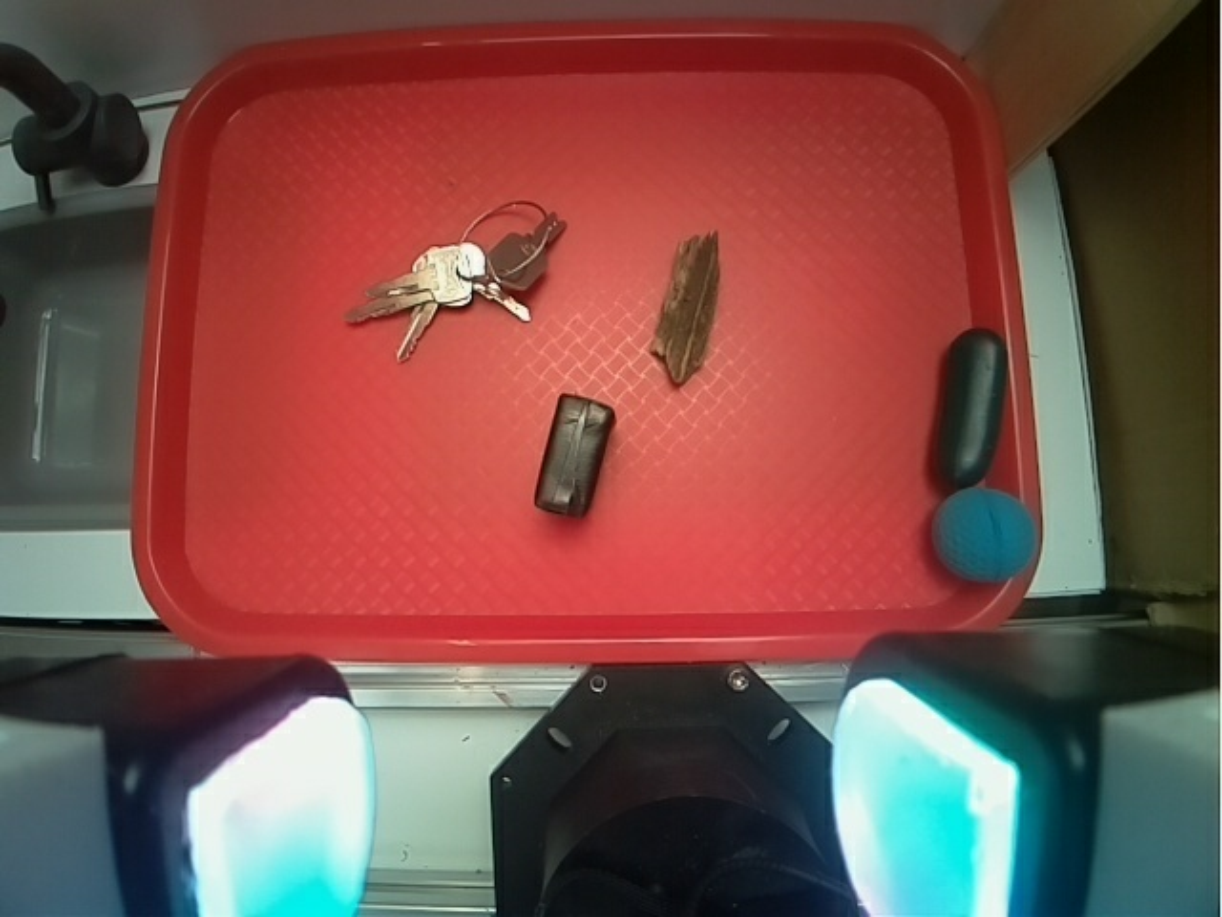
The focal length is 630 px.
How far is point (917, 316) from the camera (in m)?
0.301
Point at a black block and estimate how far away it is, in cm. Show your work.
Location: (573, 451)
Edge pixels: (558, 512), (589, 400)
Apparent size = sqrt((589 - 558)^2 + (512 - 400)^2) = 116 px
Physical size: about 5.0 cm
Depth = focal length * physical size / apparent size = 630 * 5.0 / 116 = 27.2 cm
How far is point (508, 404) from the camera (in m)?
0.305
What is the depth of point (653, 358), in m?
0.306
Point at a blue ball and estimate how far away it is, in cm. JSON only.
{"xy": [984, 533], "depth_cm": 26.3}
